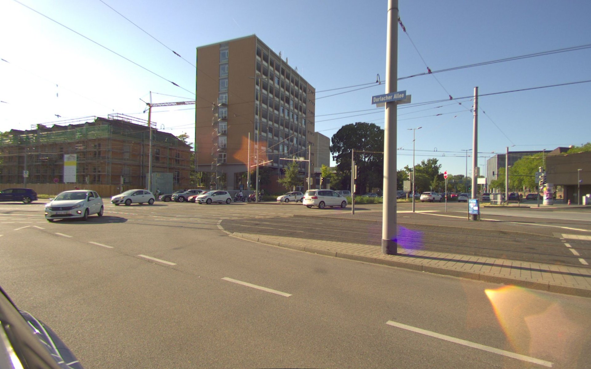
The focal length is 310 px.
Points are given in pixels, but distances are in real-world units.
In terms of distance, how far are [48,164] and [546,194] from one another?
3240 inches

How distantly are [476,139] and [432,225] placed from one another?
705cm

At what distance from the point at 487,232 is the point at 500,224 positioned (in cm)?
365

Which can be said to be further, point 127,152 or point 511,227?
point 127,152

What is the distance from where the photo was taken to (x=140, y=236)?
10391 mm

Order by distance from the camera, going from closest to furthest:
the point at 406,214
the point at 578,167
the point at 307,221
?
1. the point at 307,221
2. the point at 406,214
3. the point at 578,167

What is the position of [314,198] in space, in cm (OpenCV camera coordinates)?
(205, 130, 2668)

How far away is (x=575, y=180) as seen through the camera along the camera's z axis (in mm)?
46360

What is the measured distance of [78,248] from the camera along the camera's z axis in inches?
314

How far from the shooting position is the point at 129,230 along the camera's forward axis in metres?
11.9

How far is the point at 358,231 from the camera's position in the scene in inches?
500

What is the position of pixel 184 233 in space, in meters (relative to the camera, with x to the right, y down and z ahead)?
(-3.88, 1.79, 11.24)

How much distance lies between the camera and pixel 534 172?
65263 millimetres

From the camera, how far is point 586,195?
48.0m

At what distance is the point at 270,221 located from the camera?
16.5 meters

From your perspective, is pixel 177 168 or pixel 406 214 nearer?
pixel 406 214

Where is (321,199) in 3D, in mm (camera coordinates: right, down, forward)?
(2744, 1410, 27185)

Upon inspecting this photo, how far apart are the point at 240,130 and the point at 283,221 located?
2426 inches

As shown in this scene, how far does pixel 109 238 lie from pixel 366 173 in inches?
2783

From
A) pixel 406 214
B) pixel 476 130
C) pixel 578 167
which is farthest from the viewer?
pixel 578 167

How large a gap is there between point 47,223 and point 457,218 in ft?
74.0

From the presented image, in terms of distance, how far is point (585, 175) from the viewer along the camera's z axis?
44917 mm

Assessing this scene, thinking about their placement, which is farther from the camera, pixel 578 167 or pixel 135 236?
pixel 578 167
